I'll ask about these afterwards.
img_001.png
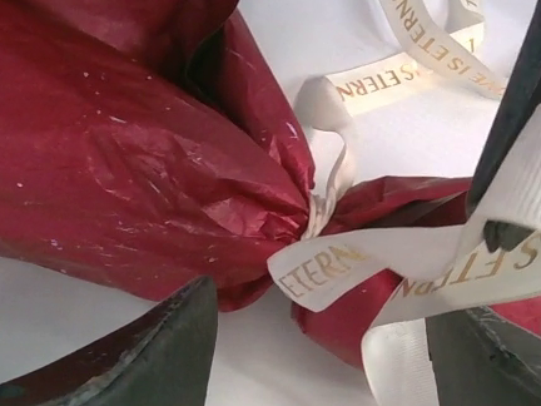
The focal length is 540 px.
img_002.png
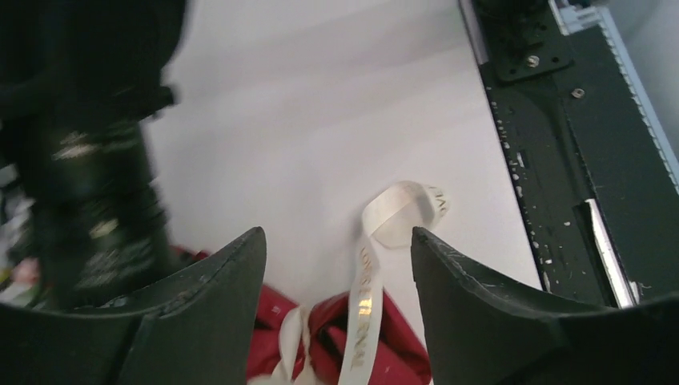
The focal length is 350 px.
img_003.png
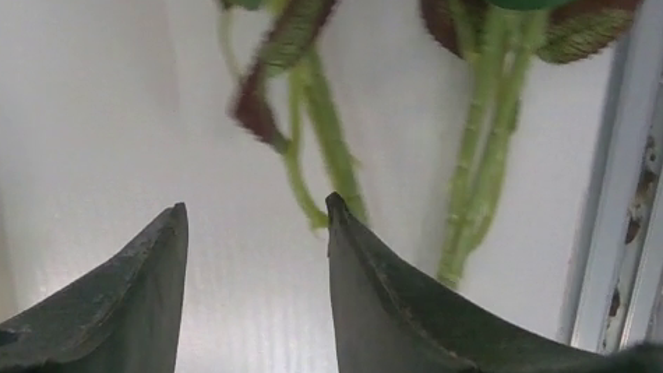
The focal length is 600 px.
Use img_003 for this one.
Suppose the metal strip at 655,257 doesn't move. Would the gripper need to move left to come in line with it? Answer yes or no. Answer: no
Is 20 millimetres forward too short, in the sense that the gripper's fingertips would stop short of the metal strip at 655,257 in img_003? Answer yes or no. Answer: no
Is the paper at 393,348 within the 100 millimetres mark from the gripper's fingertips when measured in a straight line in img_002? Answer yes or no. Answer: no
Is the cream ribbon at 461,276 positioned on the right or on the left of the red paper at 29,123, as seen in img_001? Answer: right
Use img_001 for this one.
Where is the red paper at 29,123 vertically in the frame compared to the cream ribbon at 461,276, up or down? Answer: up
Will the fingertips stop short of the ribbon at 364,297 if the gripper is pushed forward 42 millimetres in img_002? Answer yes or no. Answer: no
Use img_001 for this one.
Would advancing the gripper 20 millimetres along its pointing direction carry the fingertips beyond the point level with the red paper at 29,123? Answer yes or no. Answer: no
